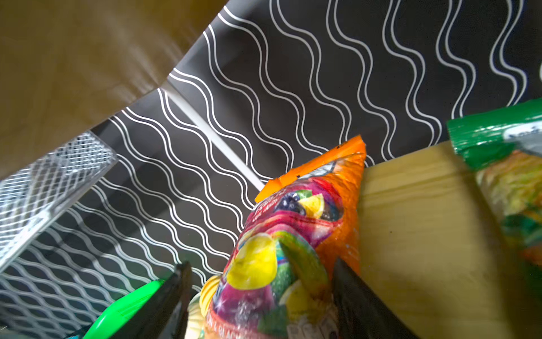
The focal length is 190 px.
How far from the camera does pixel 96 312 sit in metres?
0.491

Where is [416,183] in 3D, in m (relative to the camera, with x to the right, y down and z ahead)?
(0.107, 0.013, 0.130)

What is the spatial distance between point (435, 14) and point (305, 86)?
0.133m

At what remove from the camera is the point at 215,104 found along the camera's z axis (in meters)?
0.236

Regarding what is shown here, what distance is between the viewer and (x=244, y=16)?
0.193 meters

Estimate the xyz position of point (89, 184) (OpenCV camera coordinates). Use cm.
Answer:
(-16.5, 1.8, 18.1)

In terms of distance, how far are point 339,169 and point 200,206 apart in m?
0.246

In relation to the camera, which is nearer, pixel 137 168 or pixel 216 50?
pixel 216 50

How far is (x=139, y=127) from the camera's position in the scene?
0.832 ft

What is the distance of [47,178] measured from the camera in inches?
6.05

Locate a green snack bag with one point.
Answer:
(513, 176)

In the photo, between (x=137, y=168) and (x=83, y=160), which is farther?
(x=137, y=168)

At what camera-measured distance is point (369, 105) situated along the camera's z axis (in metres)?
0.226

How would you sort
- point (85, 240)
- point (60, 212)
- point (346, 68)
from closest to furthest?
point (60, 212) → point (346, 68) → point (85, 240)

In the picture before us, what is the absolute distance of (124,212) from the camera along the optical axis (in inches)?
12.88

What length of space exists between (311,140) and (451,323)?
0.637 ft

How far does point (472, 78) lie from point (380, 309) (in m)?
0.271

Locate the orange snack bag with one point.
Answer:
(293, 228)

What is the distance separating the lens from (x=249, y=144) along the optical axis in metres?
0.258
